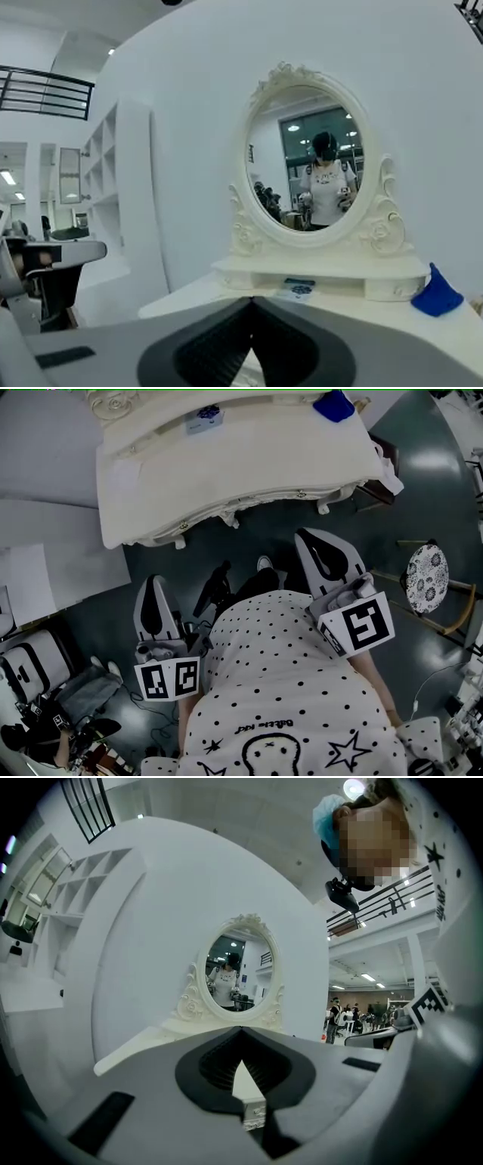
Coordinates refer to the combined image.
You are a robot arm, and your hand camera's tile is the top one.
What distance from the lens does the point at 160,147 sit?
1151 millimetres

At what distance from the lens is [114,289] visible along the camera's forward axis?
2.760ft

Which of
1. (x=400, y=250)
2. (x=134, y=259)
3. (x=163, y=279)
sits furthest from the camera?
(x=163, y=279)

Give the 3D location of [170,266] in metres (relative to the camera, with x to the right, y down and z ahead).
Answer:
(-0.481, 0.481, 1.103)

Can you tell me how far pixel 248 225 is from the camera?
730 millimetres

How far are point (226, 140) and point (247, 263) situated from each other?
0.562 metres

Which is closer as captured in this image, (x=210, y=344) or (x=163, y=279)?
(x=210, y=344)

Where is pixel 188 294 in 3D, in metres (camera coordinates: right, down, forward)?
(-0.211, 0.389, 0.620)

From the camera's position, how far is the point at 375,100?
0.485 m

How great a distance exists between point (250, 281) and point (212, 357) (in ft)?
1.966

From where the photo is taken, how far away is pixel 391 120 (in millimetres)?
460

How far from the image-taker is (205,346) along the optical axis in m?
0.059

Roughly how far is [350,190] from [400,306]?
388 millimetres

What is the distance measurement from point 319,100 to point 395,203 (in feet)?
1.455

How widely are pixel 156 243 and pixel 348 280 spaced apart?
1129mm

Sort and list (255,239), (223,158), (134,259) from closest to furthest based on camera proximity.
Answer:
(255,239)
(223,158)
(134,259)

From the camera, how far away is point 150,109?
48.42 inches

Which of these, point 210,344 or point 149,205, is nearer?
point 210,344

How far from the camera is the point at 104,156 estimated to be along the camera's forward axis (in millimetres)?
1152

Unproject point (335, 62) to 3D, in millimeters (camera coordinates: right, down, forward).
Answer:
(343, -501, 551)

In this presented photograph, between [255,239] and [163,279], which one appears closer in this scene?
[255,239]

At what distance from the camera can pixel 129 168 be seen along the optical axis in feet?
3.467

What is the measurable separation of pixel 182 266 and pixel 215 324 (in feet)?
3.612
